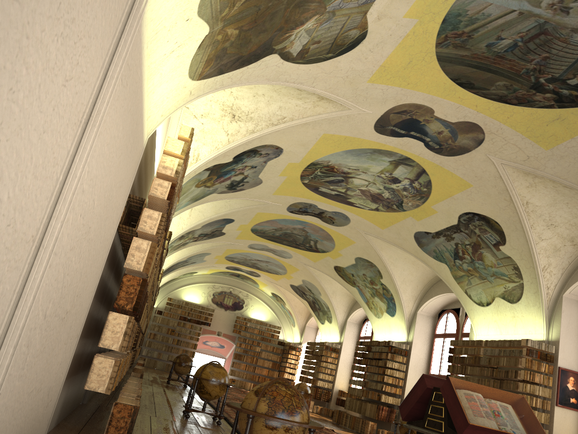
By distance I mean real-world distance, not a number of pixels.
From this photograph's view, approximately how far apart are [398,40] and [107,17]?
6046 mm

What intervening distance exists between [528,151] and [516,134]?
586mm

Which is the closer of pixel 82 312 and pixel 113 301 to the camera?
pixel 82 312

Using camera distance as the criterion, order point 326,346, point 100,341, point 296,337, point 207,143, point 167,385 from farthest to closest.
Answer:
point 296,337
point 326,346
point 167,385
point 207,143
point 100,341

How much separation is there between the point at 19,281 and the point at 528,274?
13.6 meters

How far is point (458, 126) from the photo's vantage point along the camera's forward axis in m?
11.1

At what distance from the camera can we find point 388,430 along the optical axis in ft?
66.8

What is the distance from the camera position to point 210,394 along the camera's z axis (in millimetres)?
12272

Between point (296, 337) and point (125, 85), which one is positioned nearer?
point (125, 85)

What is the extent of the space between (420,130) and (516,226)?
4.07 meters

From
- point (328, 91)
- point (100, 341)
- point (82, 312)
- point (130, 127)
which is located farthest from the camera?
point (328, 91)

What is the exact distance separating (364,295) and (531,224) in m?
11.8

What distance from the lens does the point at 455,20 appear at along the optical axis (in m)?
7.94

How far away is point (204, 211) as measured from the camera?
18692 millimetres

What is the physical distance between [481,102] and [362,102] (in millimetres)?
2393

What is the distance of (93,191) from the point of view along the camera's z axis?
4469mm

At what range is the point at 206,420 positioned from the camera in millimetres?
12580

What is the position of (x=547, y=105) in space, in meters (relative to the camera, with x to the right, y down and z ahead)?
(4.93, -2.32, 9.54)

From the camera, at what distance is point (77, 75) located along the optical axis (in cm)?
327

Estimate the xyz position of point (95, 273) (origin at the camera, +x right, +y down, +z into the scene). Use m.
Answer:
(-2.36, 0.57, 6.10)

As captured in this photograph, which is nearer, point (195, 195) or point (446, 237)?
point (195, 195)

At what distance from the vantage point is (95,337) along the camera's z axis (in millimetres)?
9156

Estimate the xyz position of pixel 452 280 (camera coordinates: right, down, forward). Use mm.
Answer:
(5615, 1812, 17138)
